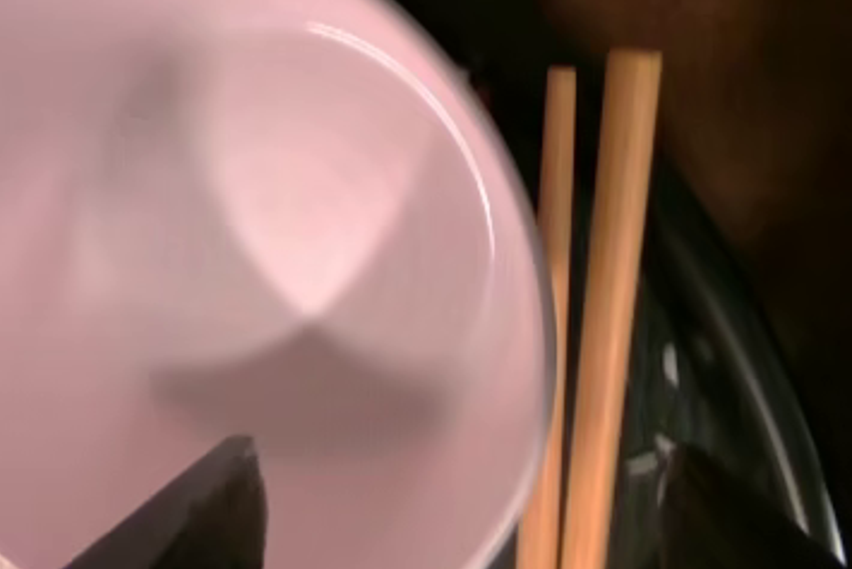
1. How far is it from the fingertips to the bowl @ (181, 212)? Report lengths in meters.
Around 0.089 meters.
